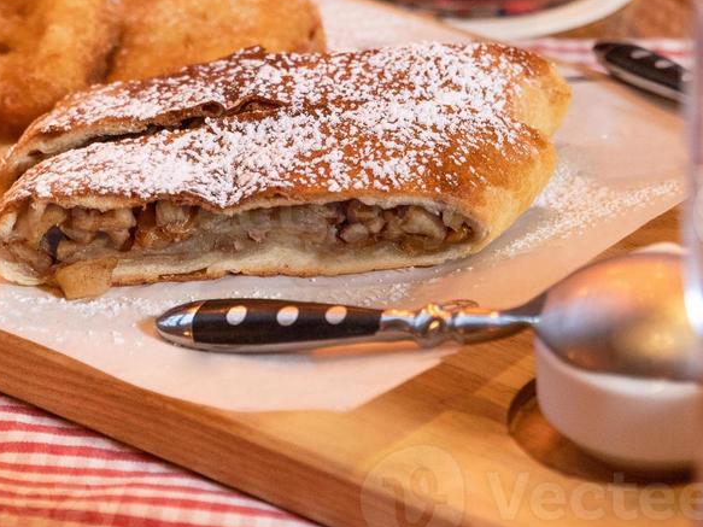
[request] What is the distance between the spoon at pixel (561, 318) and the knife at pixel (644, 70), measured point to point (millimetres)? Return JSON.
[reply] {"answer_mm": 170}
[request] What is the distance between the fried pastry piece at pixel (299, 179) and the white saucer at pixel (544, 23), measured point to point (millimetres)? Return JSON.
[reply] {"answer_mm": 184}
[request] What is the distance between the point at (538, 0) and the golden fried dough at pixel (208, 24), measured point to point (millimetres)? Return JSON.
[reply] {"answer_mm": 123}
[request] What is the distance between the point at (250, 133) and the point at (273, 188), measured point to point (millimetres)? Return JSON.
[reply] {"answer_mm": 25}
